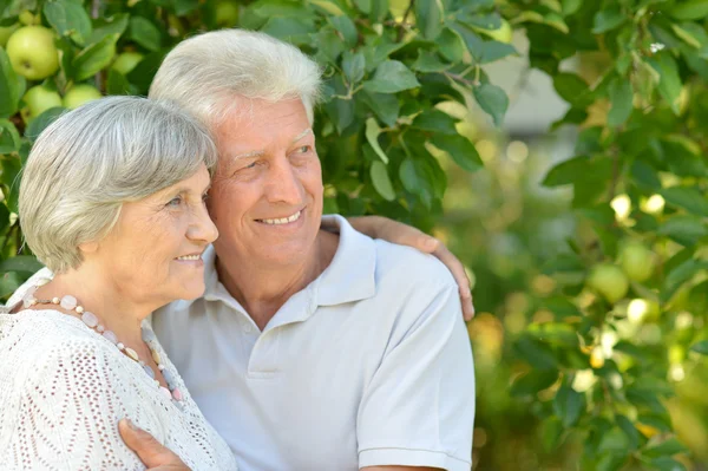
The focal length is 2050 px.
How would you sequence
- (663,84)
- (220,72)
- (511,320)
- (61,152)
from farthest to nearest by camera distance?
(511,320) > (663,84) > (220,72) > (61,152)

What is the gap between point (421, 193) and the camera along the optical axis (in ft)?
14.9

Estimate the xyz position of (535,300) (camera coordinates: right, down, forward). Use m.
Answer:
(0.69, 0.25, 7.77)

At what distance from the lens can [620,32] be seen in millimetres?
4797

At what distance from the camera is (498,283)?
27.9 feet

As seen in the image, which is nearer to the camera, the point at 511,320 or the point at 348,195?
the point at 348,195

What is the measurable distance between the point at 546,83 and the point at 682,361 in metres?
6.85

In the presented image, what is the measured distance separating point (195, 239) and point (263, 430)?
69 centimetres

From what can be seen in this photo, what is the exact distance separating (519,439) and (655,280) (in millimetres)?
3011

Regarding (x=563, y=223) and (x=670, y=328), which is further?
(x=563, y=223)

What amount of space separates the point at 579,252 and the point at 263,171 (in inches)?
55.8

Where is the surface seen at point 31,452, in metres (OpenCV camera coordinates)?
(-0.49, 0.33, 3.08)

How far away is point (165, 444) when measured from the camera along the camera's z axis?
345 cm

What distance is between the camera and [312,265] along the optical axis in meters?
4.39

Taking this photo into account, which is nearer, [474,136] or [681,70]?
[681,70]

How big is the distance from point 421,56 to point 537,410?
4.80 ft

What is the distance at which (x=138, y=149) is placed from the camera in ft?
10.9

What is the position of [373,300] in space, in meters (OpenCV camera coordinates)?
(0.04, 0.13, 4.09)

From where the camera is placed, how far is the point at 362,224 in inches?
184

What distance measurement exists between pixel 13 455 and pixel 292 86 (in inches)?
45.5

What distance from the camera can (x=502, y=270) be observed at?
8.44m

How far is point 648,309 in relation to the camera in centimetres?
512

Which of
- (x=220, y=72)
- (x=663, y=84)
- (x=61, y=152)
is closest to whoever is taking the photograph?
(x=61, y=152)
